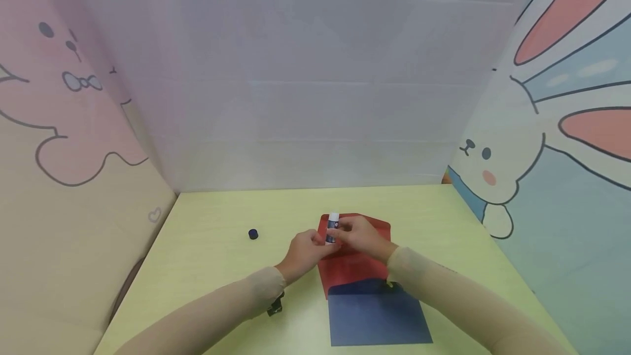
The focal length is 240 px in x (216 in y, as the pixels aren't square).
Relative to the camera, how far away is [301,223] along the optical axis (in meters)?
0.717

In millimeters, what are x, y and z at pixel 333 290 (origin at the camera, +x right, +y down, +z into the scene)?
(41, 306, 575)

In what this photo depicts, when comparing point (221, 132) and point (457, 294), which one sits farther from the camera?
point (221, 132)

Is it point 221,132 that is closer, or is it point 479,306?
point 479,306

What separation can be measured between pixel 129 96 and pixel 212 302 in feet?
2.034

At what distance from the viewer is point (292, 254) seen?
1.622ft

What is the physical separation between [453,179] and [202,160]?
856mm

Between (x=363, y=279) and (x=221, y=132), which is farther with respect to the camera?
(x=221, y=132)

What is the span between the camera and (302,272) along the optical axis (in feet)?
1.539

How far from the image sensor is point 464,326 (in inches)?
15.39

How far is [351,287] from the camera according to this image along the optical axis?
1.880 feet

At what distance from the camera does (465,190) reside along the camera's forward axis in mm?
788

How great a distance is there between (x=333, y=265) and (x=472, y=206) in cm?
50.3

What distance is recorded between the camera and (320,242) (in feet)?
1.815

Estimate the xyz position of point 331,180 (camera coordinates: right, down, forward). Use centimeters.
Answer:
(4.8, 1.3, 80.1)

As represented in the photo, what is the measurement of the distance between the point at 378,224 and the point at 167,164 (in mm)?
695

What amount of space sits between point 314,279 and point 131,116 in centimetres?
70.7

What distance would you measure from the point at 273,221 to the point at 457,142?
66.0 cm

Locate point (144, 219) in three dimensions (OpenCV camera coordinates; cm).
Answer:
(-49.9, 13.4, 68.0)

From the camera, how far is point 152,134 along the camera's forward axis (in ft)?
2.259

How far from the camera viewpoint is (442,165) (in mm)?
835
